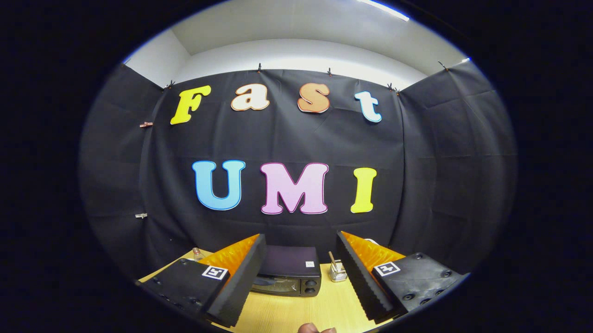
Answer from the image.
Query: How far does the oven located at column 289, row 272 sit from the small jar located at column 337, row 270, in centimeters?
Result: The small jar located at column 337, row 270 and the oven located at column 289, row 272 are 29cm apart.
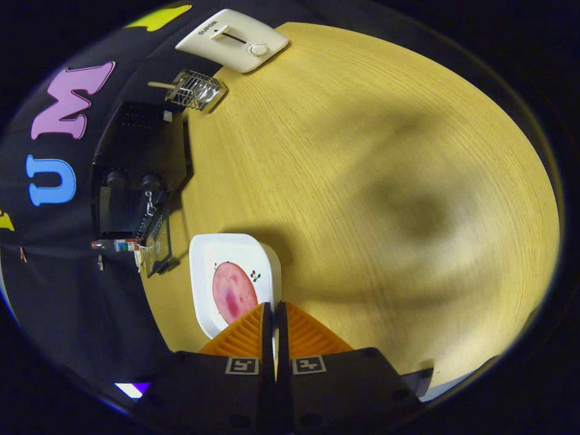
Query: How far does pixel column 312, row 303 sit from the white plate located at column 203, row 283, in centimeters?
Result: The white plate located at column 203, row 283 and pixel column 312, row 303 are 15cm apart.
